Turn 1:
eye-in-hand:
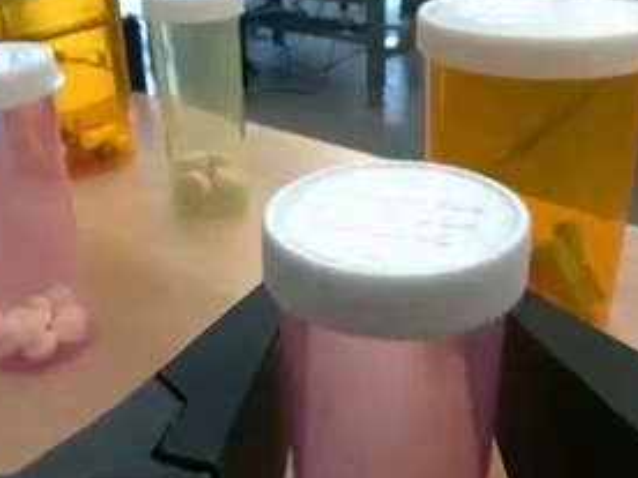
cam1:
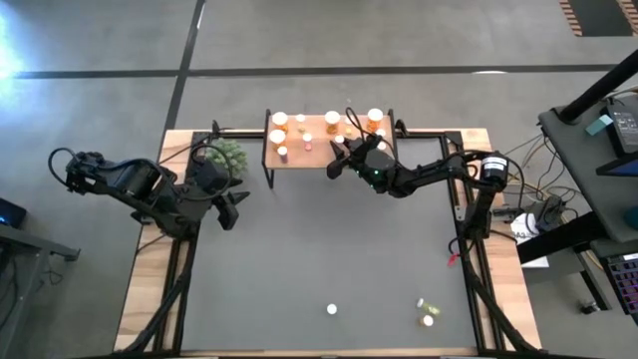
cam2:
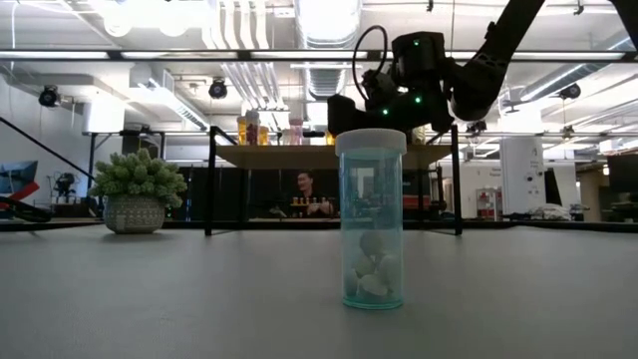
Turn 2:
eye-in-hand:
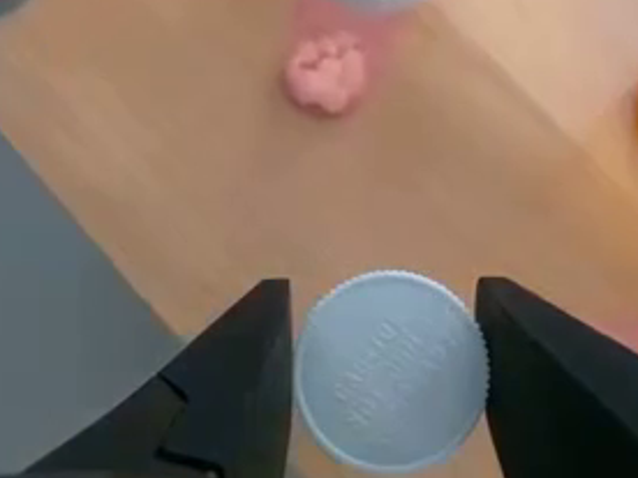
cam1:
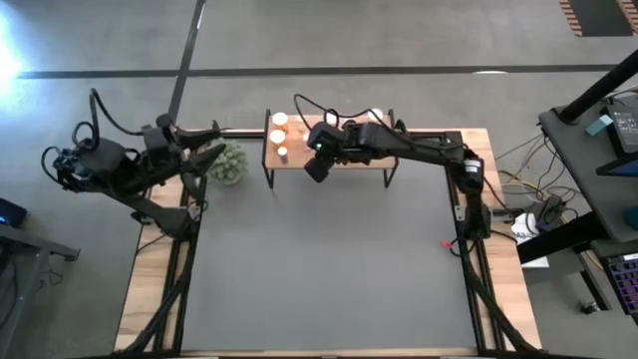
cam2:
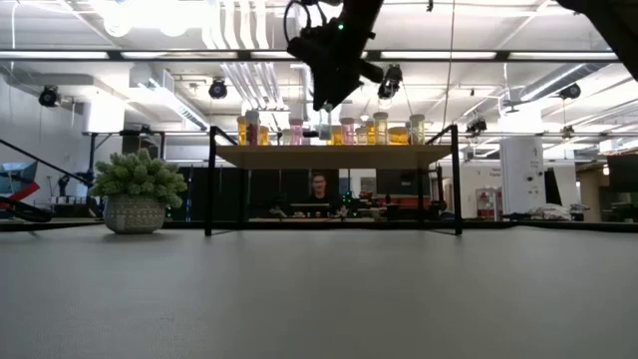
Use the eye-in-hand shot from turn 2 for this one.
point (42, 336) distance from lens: 30.4cm
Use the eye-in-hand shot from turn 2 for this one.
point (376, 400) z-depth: 9.7cm
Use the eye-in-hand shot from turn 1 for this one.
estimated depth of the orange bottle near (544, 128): 12.7cm
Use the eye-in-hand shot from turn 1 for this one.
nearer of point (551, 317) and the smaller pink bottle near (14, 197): point (551, 317)
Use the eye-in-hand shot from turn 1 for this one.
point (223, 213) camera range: 21.7cm
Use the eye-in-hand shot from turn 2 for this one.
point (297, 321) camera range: 17.4cm
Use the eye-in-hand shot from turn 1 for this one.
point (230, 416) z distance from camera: 6.7cm
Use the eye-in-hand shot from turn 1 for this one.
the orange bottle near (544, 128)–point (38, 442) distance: 10.5cm
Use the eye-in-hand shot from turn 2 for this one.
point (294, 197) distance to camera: 18.0cm
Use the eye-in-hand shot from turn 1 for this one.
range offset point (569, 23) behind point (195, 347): 4.3cm
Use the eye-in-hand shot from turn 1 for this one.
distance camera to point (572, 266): 14.2cm
